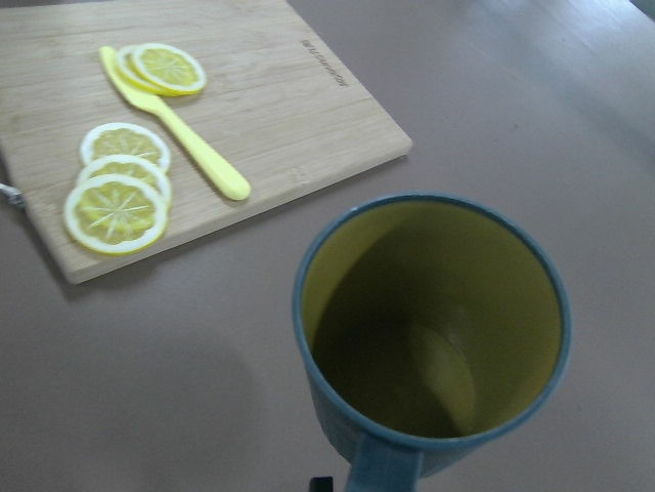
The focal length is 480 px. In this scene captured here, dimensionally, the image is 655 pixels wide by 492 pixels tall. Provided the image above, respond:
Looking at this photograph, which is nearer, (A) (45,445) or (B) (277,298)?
(A) (45,445)

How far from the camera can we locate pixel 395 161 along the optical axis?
0.467 metres

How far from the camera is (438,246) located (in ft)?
0.528

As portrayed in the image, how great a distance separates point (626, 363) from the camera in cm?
43.8

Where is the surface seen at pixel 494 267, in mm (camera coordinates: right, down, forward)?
(53, 6, 152)

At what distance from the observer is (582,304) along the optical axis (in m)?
0.458

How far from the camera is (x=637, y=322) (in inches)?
18.70

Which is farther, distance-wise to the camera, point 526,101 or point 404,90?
point 526,101

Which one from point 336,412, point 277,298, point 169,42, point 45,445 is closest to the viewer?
point 336,412

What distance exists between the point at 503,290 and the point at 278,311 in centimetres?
20.3

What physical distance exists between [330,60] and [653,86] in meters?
0.690

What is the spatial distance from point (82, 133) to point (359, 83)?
270 millimetres

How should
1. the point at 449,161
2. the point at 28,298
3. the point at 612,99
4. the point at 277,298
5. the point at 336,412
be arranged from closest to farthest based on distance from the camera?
the point at 336,412, the point at 28,298, the point at 277,298, the point at 449,161, the point at 612,99

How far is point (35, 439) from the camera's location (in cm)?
24.2

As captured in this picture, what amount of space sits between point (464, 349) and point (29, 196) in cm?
26.8

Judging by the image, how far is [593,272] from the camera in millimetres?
491

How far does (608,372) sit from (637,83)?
2.090ft

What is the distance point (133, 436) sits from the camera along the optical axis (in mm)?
260

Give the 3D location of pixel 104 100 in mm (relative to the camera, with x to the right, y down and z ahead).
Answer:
(-165, -109, 352)

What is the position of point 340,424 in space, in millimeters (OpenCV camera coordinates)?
(3, 45, 122)

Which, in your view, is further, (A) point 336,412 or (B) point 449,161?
(B) point 449,161

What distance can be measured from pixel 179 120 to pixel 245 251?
112mm

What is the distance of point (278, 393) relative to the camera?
0.302m
